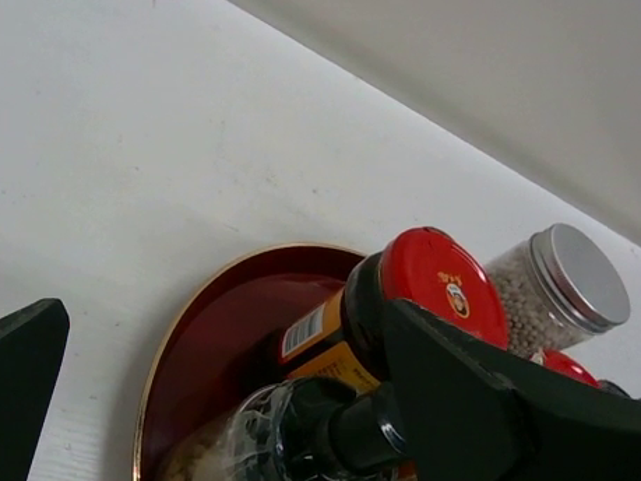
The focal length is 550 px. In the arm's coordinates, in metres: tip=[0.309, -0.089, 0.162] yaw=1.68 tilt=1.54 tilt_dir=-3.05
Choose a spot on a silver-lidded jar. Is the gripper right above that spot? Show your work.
Silver-lidded jar: at (562, 291)
Where the gripper would land: (68, 457)
Offset right in the image ≈ 0.179 m
Offset up in the image ≈ 0.064 m
Image right, in the arm's axes = (cos(yaw), sin(yaw)) = (cos(1.68), sin(1.68)) = (-0.109, 0.994)
Image up, in the arm's axes = (-sin(yaw), cos(yaw)) = (-0.994, -0.109)
Move = offset right * image right + offset up * image up = 0.179 * (-0.109, 0.994) + 0.064 * (-0.994, -0.109) = (-0.083, 0.171) m
Goal = tip + move = (0.309, -0.089) + (-0.083, 0.171) = (0.226, 0.082) m
Distance to move = sqrt((-0.083)^2 + 0.171^2) = 0.190 m
Lined up (within 0.02 m)? 0.190 >= 0.02, so no
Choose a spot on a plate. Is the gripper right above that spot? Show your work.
Plate: at (211, 361)
Where the gripper would land: (68, 457)
Offset right in the image ≈ 0.068 m
Offset up in the image ≈ 0.063 m
Image right, in the arm's axes = (cos(yaw), sin(yaw)) = (cos(1.68), sin(1.68)) = (-0.109, 0.994)
Image up, in the arm's axes = (-sin(yaw), cos(yaw)) = (-0.994, -0.109)
Move = offset right * image right + offset up * image up = 0.068 * (-0.109, 0.994) + 0.063 * (-0.994, -0.109) = (-0.070, 0.061) m
Goal = tip + move = (0.309, -0.089) + (-0.070, 0.061) = (0.239, -0.028) m
Distance to move = sqrt((-0.070)^2 + 0.061^2) = 0.093 m
Lined up (within 0.02 m)? 0.093 >= 0.02, so no
